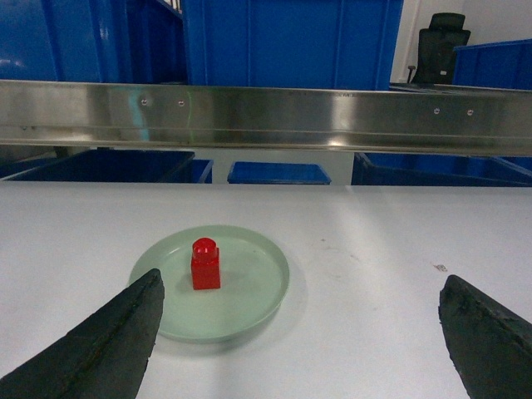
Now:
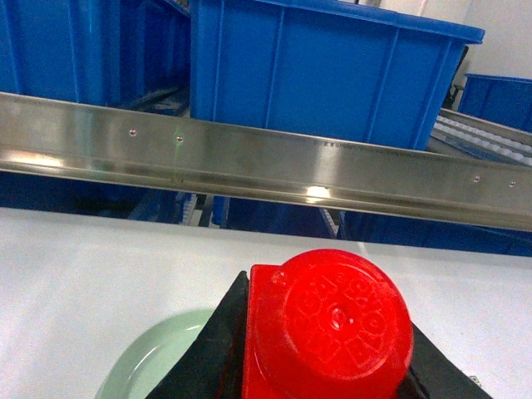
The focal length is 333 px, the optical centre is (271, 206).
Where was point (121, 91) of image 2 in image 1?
[134, 75]
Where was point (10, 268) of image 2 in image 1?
[62, 218]
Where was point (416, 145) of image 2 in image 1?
[377, 88]
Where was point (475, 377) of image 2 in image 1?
[442, 266]
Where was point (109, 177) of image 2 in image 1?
[130, 143]
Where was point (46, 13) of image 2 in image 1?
[74, 17]
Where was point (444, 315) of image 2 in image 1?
[420, 228]
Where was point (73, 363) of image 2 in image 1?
[115, 268]
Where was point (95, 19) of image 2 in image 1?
[109, 16]
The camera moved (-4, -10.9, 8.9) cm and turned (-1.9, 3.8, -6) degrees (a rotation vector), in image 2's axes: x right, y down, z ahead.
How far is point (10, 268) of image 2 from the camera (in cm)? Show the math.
Match in image 1: (62, 218)
Lens distortion: small
With the camera's turn undone = (62, 218) rotated by (1.9, -3.8, 6) degrees = (30, 183)
Shift in y = 183 - 268 = -85 px
Pixels from centre = 183 - 206 = -23 px
Depth = (focal length * move down - pixels from centre * move ahead) / shift = (333 * (-10.9) - (-23) * 8.9) / (-85) = (-3629.7 - (-204.7)) / (-85) = -3425 / (-85) = 40.3 cm
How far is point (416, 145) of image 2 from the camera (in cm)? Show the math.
Match in image 1: (377, 88)
Lens distortion: small
With the camera's turn undone = (377, 88) rotated by (1.9, -3.8, 6) degrees = (366, 88)
Shift in y = 88 - 145 = -57 px
Pixels from centre = 88 - 206 = -118 px
Depth = (focal length * move down - pixels from centre * move ahead) / shift = (333 * (-10.9) - (-118) * 8.9) / (-57) = (-3629.7 - (-1050.2)) / (-57) = -2579.5 / (-57) = 45.3 cm
